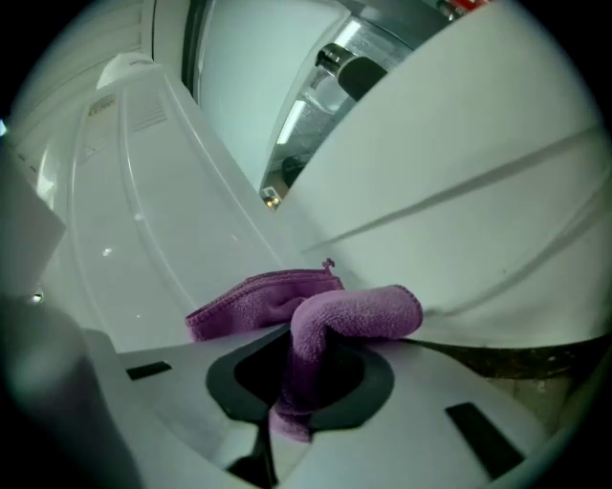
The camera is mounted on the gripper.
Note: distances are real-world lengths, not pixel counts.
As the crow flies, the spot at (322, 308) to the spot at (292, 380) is 2.3 inches.
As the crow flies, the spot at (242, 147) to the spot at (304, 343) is 41.2 inches.
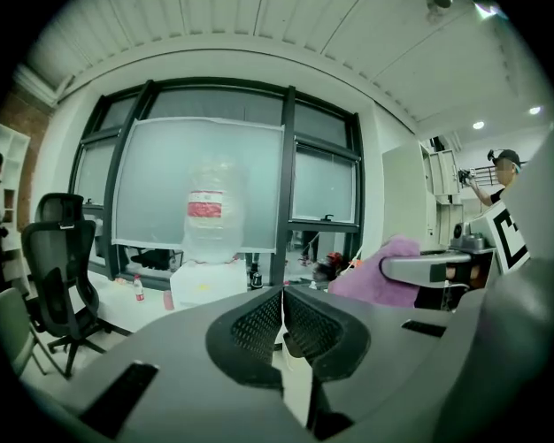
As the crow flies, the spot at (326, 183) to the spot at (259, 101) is 46.0 inches.
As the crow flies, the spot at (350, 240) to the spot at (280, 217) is 36.9 inches.
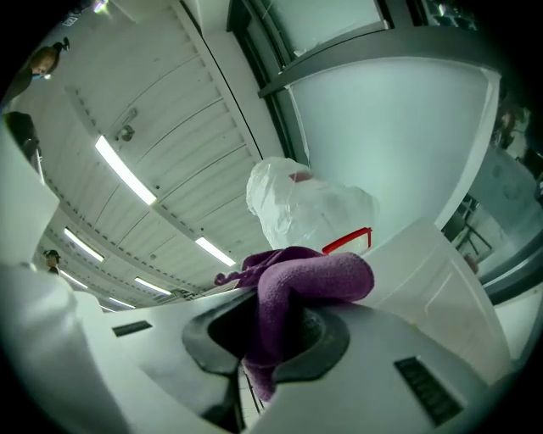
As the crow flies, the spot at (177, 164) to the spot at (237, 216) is 54.5 inches.
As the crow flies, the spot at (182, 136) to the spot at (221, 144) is 21.3 inches.
